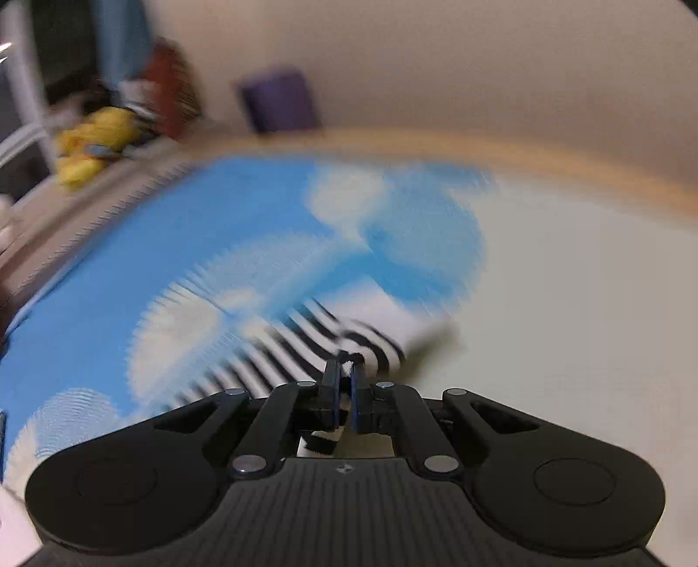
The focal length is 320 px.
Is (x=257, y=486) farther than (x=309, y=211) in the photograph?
No

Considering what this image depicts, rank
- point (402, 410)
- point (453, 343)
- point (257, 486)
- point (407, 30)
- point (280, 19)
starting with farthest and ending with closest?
1. point (280, 19)
2. point (407, 30)
3. point (453, 343)
4. point (402, 410)
5. point (257, 486)

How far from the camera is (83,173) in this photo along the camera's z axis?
75.7 centimetres

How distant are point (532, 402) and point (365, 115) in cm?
93.0

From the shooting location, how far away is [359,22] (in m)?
0.67

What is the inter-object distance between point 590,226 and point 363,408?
13.45 inches

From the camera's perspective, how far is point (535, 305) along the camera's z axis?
0.748ft

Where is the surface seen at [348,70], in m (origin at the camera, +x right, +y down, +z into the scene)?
(0.003, -0.648, 0.804)

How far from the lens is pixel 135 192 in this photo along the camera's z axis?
3.013 feet

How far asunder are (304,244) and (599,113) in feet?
2.16

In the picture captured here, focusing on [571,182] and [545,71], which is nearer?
[571,182]

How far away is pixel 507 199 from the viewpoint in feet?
1.18

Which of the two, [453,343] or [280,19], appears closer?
[453,343]

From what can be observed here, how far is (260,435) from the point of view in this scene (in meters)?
0.07

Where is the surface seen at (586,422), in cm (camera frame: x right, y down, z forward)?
(14.5, 8.0, 14.8)

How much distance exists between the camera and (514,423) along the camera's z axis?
2.78 inches

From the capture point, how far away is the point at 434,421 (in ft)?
0.24

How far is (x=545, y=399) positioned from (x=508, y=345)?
0.05 metres

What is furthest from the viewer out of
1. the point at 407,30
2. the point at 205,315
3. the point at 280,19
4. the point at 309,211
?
the point at 280,19

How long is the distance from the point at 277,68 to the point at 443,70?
24.00 inches

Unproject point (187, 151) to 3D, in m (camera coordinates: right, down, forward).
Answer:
(-0.576, -0.504, 1.003)

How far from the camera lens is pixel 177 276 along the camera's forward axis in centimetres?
39.8

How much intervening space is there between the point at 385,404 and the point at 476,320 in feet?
0.53
